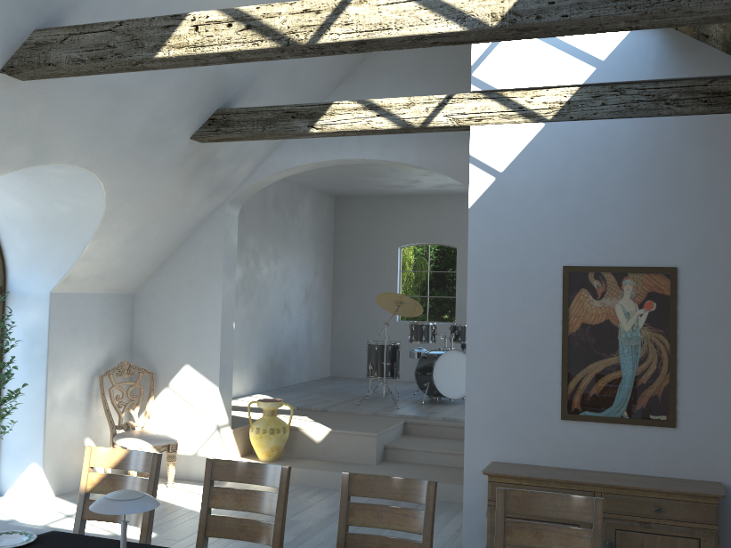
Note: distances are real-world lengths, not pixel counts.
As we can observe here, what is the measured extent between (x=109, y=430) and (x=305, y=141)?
339 cm

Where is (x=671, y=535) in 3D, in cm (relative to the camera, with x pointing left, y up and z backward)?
(-186, -159, -478)

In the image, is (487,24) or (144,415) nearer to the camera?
(487,24)

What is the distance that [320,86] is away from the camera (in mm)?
7194

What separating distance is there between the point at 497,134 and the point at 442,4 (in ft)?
6.50

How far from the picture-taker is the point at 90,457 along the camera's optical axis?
4297mm

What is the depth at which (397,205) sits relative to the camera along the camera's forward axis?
12605 mm

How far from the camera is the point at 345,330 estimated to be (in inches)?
506

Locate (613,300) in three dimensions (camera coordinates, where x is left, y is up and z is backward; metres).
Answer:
(-1.66, -0.18, -5.26)

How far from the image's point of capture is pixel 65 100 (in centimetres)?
518

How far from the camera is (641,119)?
5.23 m

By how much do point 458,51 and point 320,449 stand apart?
4154 millimetres

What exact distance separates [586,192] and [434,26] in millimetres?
2110

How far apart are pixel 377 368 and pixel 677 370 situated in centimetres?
542

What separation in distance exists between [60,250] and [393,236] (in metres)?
6.49

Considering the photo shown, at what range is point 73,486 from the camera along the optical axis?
24.1 feet

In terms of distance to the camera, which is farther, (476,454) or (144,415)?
(144,415)

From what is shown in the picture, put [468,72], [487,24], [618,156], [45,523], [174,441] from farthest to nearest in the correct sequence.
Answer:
[174,441] → [468,72] → [45,523] → [618,156] → [487,24]

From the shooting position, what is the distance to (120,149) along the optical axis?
6.00 metres

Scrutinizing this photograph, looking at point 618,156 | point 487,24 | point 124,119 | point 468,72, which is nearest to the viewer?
point 487,24

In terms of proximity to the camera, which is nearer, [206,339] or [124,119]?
[124,119]

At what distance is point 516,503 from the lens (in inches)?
138

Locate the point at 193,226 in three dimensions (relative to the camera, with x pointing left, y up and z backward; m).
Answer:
(1.68, 0.47, -7.78)
